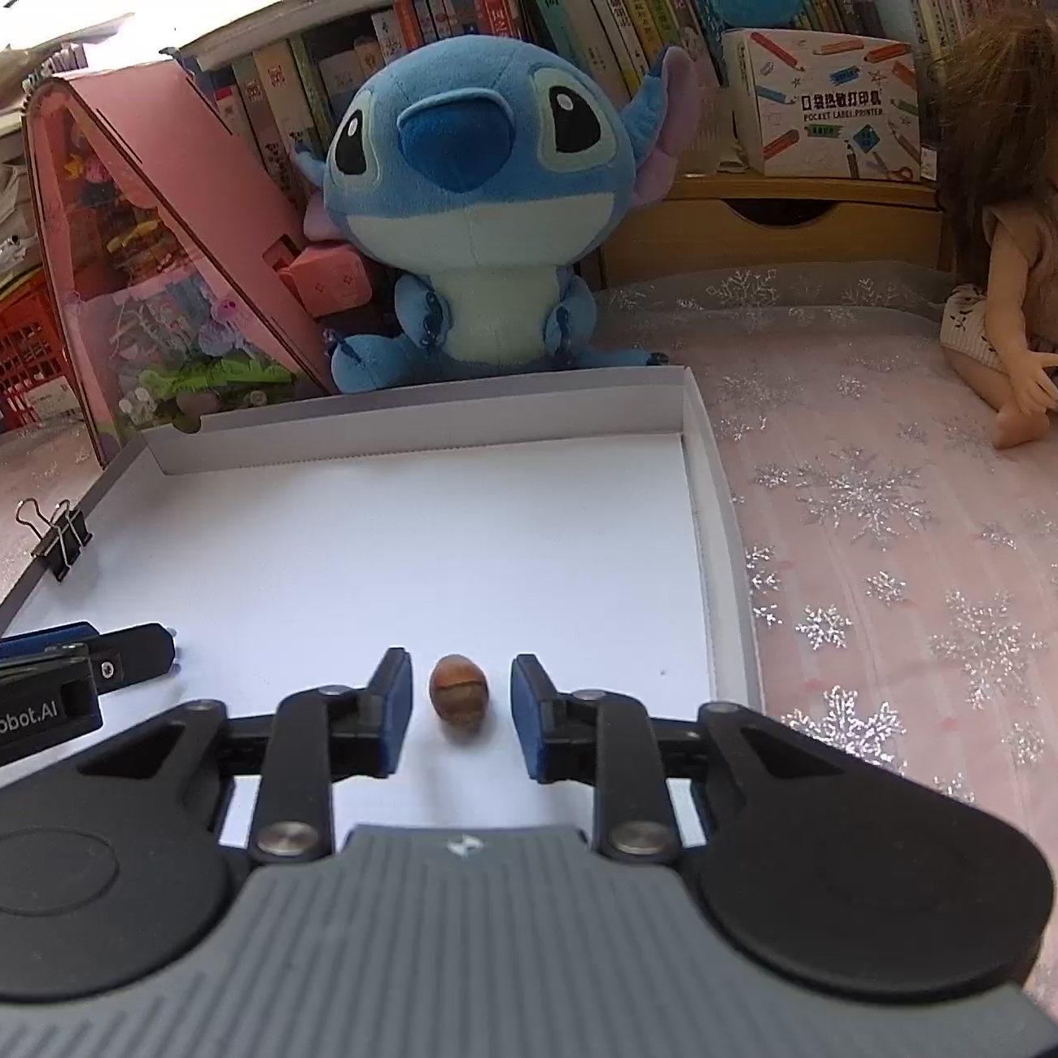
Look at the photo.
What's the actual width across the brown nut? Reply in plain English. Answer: Best guess: 17mm.
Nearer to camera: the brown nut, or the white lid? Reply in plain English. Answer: The nearer one is the brown nut.
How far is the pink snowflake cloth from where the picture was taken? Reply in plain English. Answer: 187mm, roughly.
